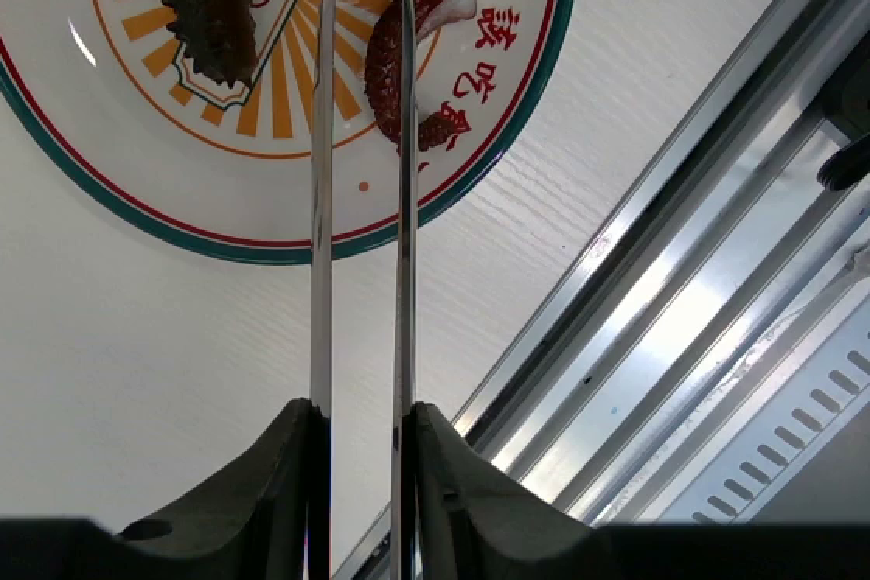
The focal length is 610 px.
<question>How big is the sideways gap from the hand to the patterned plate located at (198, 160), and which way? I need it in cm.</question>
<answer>6 cm to the left.</answer>
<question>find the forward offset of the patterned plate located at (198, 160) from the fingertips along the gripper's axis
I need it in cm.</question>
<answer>About 11 cm.</answer>
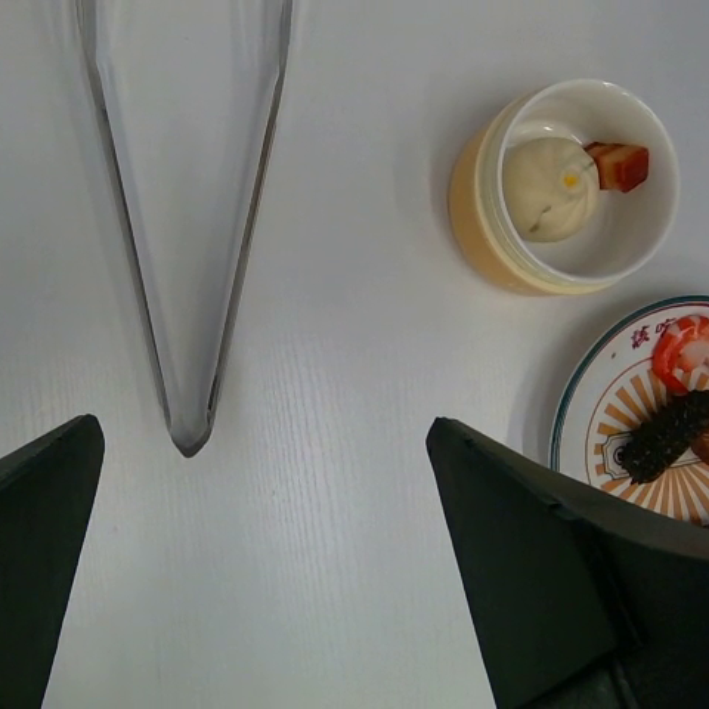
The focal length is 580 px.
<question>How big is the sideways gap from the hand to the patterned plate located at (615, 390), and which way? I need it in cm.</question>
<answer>22 cm to the right.</answer>
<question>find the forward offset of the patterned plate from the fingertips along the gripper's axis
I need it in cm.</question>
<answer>About 14 cm.</answer>
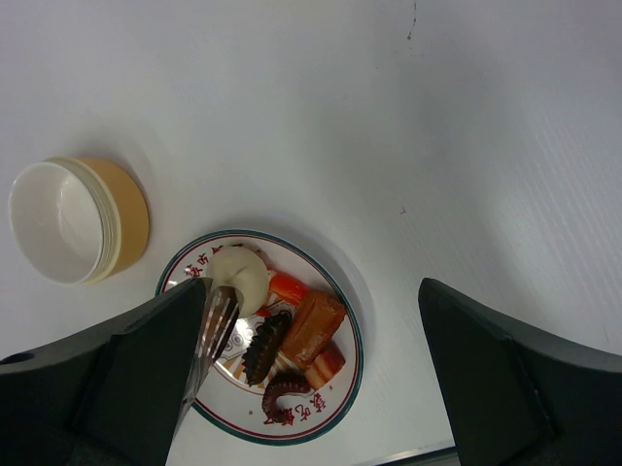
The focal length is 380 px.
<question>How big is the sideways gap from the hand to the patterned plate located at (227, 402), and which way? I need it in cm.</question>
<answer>8 cm to the left.</answer>
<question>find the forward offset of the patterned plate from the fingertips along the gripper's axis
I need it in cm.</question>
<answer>About 3 cm.</answer>
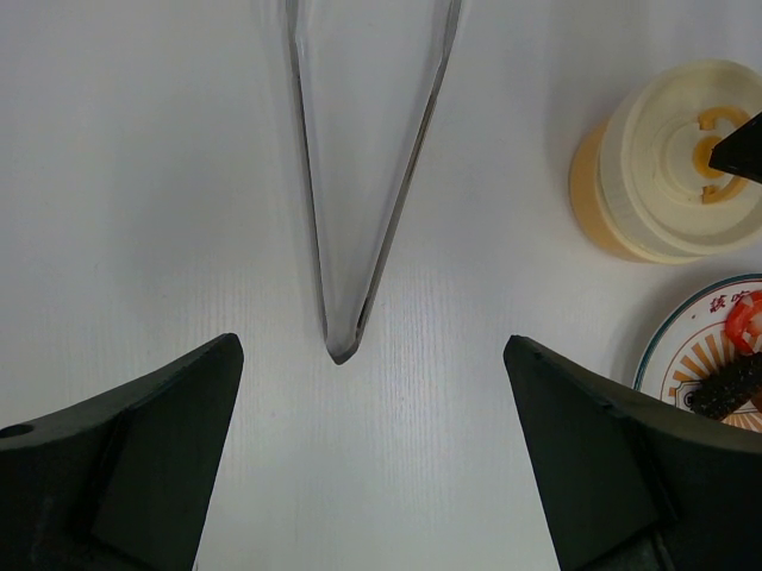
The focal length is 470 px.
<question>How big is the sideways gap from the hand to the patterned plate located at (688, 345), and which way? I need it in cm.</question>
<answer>24 cm to the right.</answer>
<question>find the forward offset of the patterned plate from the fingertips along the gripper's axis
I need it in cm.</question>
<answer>About 12 cm.</answer>
